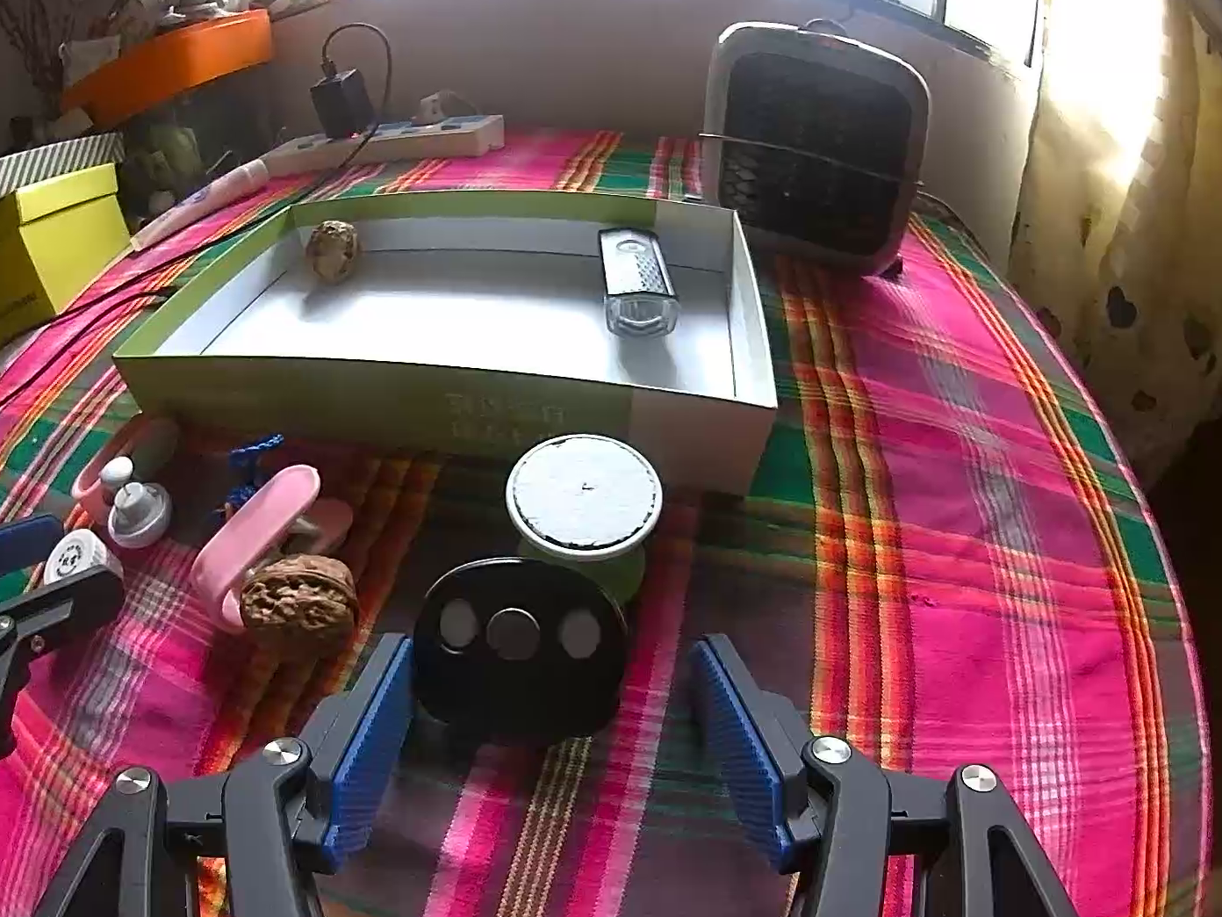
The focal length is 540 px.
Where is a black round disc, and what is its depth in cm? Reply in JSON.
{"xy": [520, 653], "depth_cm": 10.6}
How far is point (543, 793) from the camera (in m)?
0.106
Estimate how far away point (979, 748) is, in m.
0.099
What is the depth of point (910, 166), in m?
0.180
